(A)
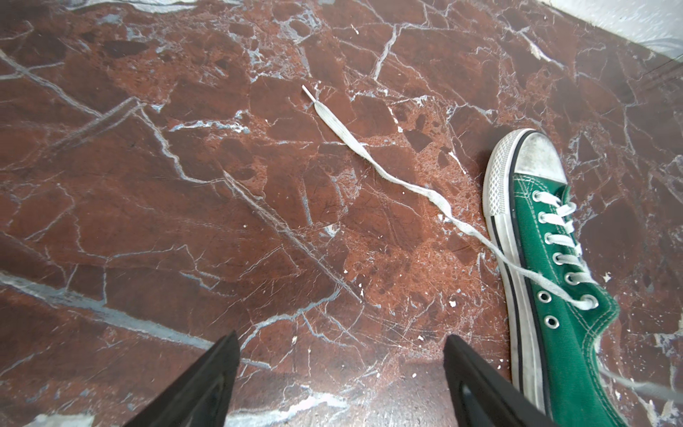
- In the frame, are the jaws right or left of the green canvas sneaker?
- Left.
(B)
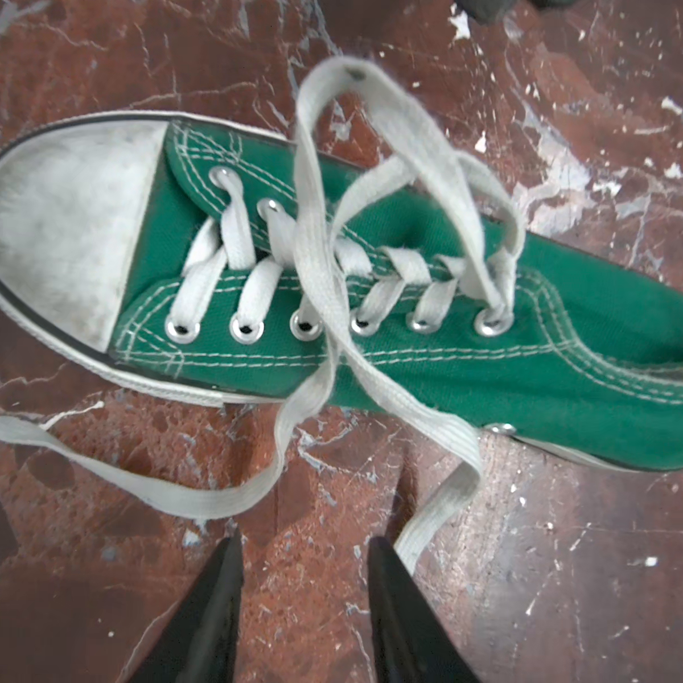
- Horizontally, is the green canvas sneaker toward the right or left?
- Left.
